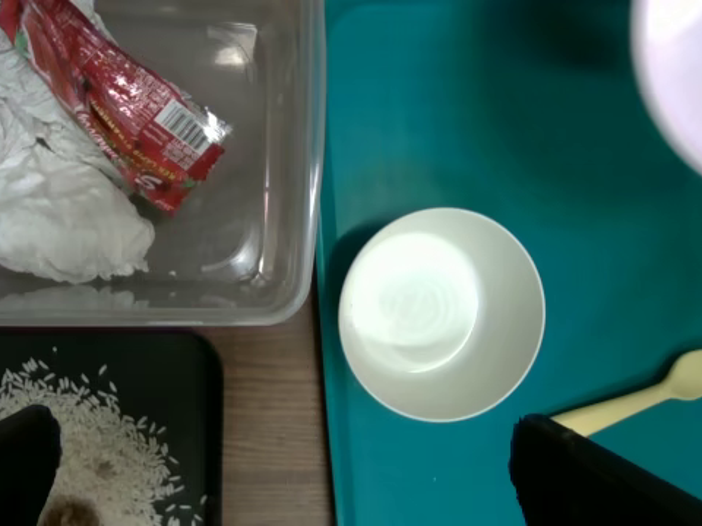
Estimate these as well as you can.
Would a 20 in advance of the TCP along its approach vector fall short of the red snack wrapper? Nope
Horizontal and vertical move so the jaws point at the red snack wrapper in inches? Left by 2.7 in, up by 0.8 in
